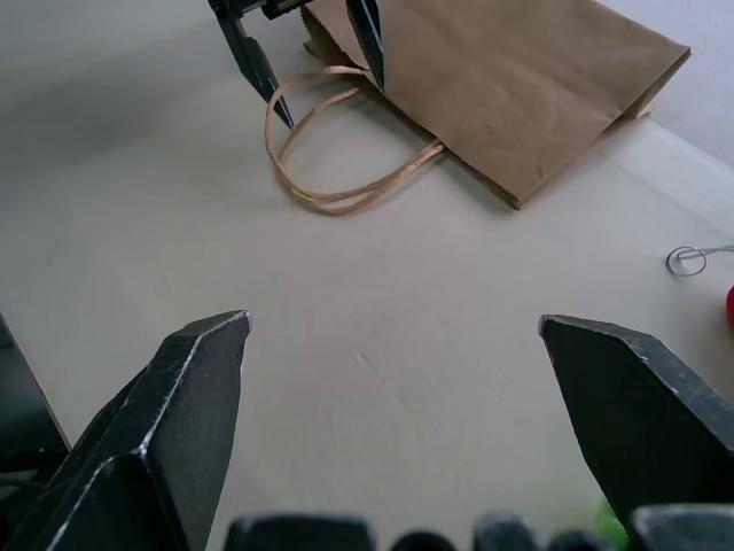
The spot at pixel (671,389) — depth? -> ~2.5 inches
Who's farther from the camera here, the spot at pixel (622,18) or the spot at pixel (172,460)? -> the spot at pixel (622,18)
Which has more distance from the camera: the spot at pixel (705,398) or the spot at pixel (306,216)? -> the spot at pixel (306,216)
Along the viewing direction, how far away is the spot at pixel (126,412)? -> ~2.4 inches
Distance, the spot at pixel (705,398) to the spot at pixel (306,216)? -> ~8.7 inches
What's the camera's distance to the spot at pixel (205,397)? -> ~2.9 inches
